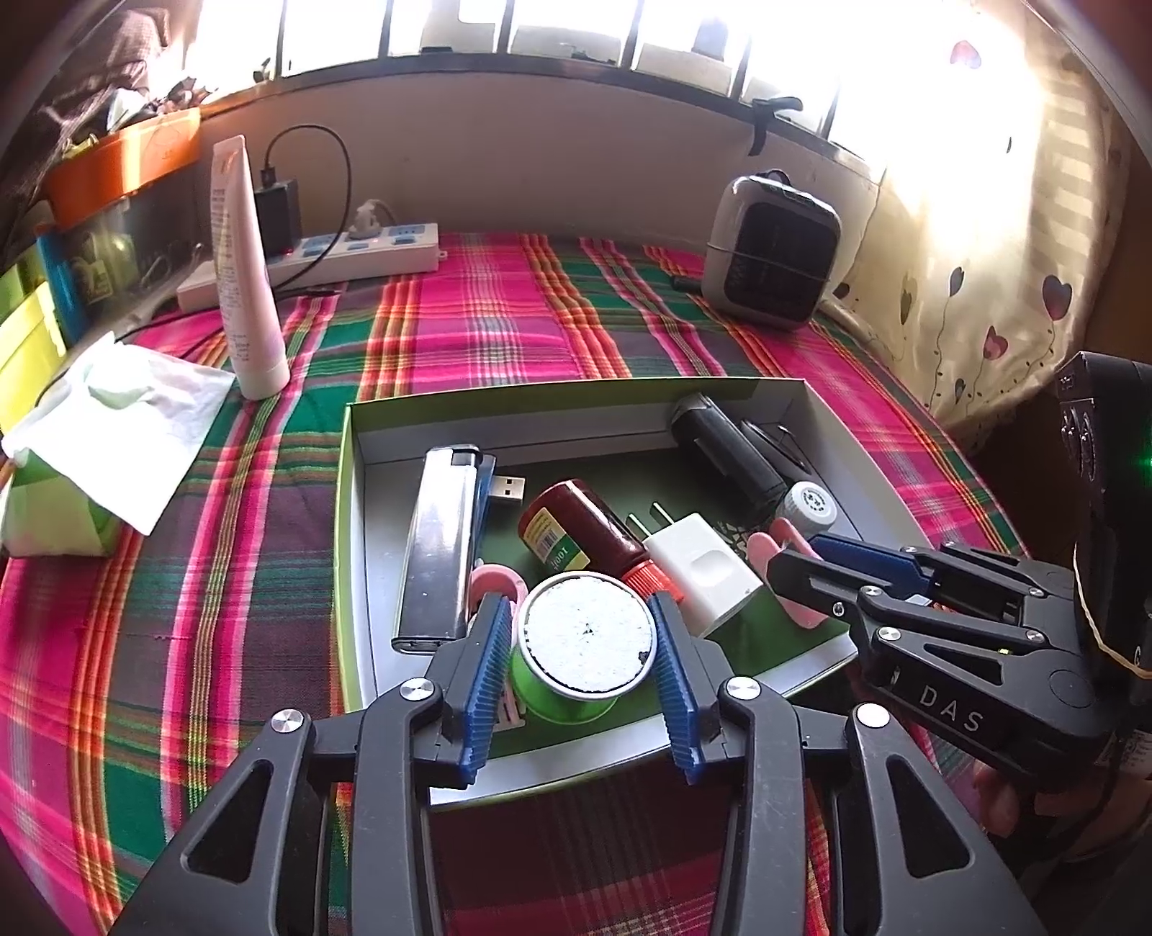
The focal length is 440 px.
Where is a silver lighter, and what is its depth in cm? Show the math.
Pixel: (437, 543)
Opposite edges: (407, 543), (477, 556)
Size in pixels = √((477 − 407)² + (556 − 543)²) = 71 px
Real size ≈ 2.3 cm
Distance = focal length × real size ÷ size in pixels = 440 × 2.3 ÷ 71 = 14.3 cm
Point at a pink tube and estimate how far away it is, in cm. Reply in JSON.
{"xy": [240, 266], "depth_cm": 14.5}
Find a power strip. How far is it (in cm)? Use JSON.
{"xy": [345, 255], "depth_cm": 29.6}
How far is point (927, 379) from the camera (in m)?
0.44
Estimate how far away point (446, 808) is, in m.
0.08
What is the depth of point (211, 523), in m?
0.15
